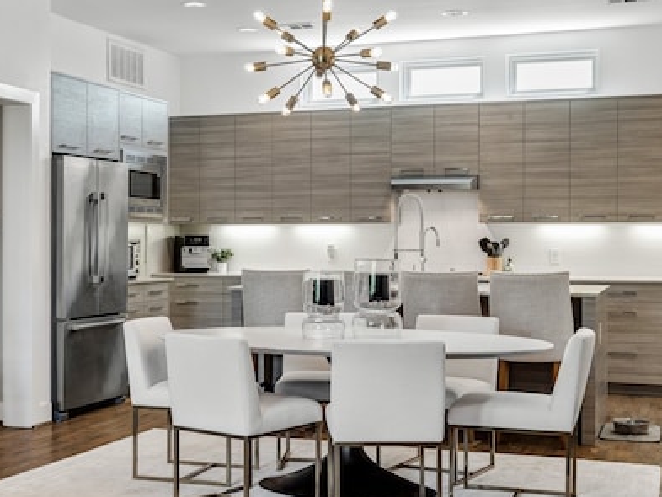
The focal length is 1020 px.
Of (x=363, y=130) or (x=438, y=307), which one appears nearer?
(x=438, y=307)

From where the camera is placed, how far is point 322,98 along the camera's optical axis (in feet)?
30.1

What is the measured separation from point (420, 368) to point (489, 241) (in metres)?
4.84

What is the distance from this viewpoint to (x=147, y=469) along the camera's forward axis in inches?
206

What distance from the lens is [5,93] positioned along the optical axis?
5.99 m

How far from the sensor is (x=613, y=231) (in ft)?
28.0

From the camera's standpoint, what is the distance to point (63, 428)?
6.34m

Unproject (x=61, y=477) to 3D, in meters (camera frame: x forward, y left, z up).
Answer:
(4.98, 1.33, -1.13)

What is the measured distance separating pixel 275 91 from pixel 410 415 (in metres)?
2.12

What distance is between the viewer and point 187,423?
4311 mm

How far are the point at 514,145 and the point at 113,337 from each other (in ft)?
11.8

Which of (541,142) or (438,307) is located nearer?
(438,307)

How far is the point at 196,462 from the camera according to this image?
5.24 metres

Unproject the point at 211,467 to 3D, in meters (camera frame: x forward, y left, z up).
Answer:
(5.16, 0.61, -1.11)

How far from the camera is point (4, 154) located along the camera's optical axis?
640 centimetres

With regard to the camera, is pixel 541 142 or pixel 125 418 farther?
pixel 541 142

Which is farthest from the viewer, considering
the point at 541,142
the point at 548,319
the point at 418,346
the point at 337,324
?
the point at 541,142

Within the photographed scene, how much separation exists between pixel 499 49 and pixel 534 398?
189 inches

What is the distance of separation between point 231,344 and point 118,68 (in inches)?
191

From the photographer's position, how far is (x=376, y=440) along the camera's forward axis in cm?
407

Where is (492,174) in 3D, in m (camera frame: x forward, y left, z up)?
(8.52, -1.32, 0.61)

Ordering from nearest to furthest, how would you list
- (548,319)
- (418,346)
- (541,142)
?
(418,346), (548,319), (541,142)

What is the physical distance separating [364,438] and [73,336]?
10.5 feet
